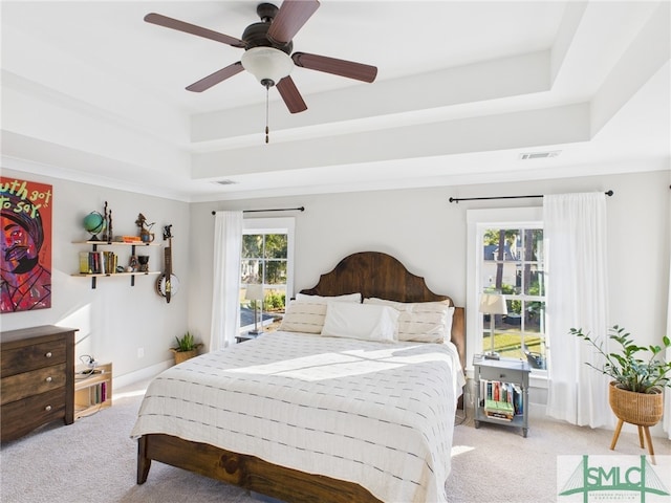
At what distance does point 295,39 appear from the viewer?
2260 mm

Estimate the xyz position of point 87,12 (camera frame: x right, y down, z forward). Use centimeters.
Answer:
(-139, -134, 204)

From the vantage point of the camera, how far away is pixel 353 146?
323cm

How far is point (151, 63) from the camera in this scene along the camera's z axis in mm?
2545

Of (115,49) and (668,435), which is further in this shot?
(668,435)

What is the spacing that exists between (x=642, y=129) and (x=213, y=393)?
313cm

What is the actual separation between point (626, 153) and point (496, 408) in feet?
7.67

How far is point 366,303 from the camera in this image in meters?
3.85

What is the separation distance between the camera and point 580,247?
321 centimetres

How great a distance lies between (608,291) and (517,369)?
3.48 ft

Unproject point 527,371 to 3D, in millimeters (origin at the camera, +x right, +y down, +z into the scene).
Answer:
(1610, 1004, 3047)

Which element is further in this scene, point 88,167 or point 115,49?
point 88,167

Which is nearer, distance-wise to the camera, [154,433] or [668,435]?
[154,433]

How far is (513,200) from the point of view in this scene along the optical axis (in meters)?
3.52

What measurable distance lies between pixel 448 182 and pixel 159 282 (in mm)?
3626

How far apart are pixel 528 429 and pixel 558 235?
1.73 m

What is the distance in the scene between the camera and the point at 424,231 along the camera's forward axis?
3.85m

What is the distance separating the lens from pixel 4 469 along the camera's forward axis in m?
2.49

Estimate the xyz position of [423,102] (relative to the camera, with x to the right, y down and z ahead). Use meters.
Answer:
(0.65, -1.11, 2.70)

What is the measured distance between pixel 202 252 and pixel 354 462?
3.87m

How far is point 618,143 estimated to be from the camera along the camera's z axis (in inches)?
103

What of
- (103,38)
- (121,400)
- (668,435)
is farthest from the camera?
(121,400)

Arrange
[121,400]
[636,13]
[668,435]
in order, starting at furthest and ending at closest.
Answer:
[121,400]
[668,435]
[636,13]
